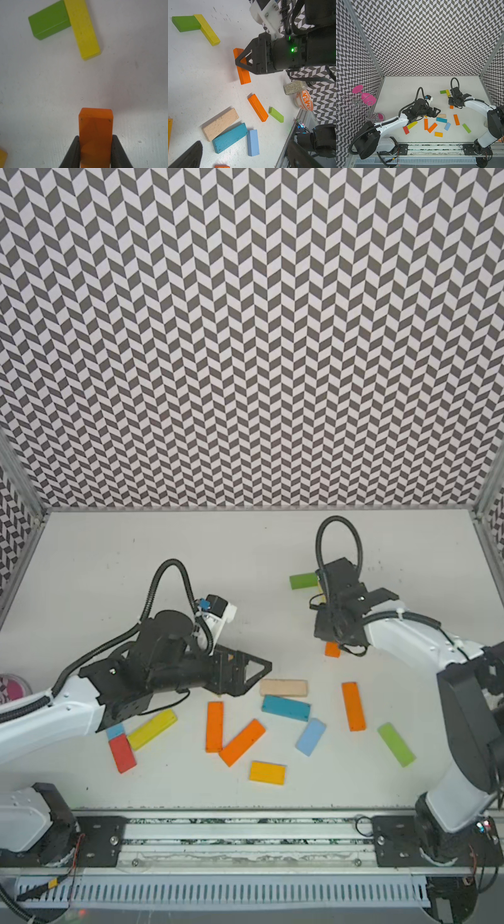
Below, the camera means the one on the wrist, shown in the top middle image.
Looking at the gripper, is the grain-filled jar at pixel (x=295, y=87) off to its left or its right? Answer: right
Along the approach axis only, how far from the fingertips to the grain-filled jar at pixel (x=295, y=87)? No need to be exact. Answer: 0.32 metres
